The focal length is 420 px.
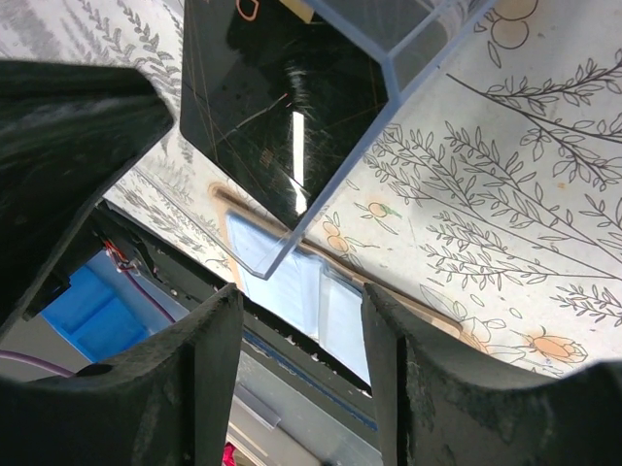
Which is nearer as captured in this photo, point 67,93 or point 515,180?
point 67,93

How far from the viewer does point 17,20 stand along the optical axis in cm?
26.5

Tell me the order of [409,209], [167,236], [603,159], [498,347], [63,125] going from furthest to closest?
1. [167,236]
2. [498,347]
3. [409,209]
4. [603,159]
5. [63,125]

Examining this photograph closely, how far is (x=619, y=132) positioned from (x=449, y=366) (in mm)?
77

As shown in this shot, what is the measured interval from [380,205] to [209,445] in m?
0.11

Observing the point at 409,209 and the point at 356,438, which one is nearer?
the point at 409,209

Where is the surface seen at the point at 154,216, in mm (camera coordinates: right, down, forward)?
(-138, -14, 366)

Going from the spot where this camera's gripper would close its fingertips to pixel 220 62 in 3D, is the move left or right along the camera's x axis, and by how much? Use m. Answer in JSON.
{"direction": "left", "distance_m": 0.020}

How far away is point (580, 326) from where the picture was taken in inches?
6.07

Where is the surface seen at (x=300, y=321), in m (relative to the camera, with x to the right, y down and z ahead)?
(-0.007, 0.062, 0.295)

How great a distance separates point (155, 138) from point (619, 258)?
0.14m

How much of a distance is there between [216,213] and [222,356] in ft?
0.59

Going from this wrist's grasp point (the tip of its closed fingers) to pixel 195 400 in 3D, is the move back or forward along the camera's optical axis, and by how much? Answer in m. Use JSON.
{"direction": "back", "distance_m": 0.065}

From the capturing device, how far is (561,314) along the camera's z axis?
0.511 ft

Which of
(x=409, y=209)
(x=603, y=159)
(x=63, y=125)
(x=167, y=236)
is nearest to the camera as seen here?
(x=63, y=125)

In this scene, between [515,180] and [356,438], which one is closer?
[515,180]

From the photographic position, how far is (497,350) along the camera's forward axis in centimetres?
19.4

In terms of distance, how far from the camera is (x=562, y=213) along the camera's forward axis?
12.8 centimetres

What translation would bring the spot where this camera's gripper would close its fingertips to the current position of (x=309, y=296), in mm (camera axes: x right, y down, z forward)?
(2, 19, 109)

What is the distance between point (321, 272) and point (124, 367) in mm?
159

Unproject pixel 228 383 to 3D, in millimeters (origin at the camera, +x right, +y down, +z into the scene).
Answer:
(-23, 43, 118)

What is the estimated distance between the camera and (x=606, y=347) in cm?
15.3

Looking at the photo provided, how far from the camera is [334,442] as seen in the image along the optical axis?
0.52 metres

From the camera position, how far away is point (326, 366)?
0.35 metres

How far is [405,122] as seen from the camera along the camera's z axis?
0.14 metres

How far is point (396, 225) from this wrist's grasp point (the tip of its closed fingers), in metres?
0.05

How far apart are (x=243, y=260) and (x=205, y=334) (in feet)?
0.62
